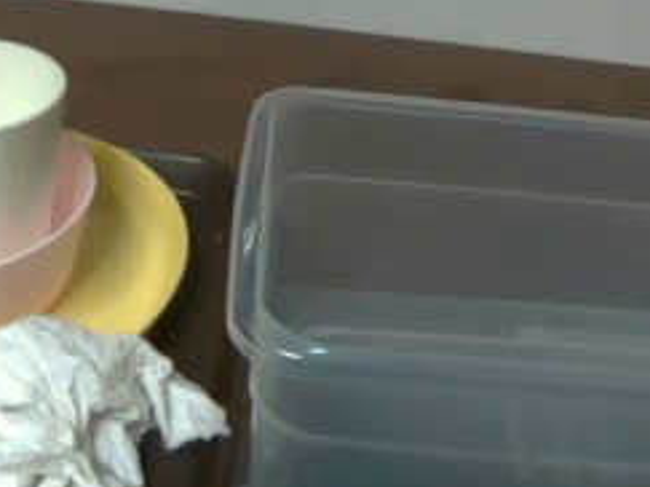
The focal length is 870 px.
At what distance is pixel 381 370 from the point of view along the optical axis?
20.3cm

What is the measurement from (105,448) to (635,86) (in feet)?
1.486

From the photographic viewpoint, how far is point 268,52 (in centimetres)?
56.3

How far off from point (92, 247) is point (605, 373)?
23.7cm

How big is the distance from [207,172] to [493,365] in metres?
0.254

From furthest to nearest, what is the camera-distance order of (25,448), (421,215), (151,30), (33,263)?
1. (151,30)
2. (421,215)
3. (33,263)
4. (25,448)

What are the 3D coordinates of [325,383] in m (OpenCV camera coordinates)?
(0.000, 0.032, 0.207)

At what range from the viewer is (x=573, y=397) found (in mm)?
209

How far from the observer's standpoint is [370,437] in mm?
223

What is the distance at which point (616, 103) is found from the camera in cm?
56.3

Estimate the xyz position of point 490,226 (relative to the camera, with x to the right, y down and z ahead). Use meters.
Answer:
(0.064, -0.007, 0.339)

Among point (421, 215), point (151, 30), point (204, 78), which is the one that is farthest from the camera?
point (151, 30)

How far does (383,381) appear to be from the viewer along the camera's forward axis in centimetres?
20.6

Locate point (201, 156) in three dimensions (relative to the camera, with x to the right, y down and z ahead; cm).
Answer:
(-6.4, -4.6, 45.1)

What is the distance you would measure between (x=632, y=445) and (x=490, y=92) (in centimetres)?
36.7

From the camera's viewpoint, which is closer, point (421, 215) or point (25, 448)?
point (25, 448)

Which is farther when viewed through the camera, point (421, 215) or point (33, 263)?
point (421, 215)

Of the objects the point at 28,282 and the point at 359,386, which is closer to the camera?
the point at 359,386

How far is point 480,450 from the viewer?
0.225 meters

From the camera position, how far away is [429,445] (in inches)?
8.83

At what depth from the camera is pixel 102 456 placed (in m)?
0.270

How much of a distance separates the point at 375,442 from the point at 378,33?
0.433 m

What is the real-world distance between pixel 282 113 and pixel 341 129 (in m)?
0.024
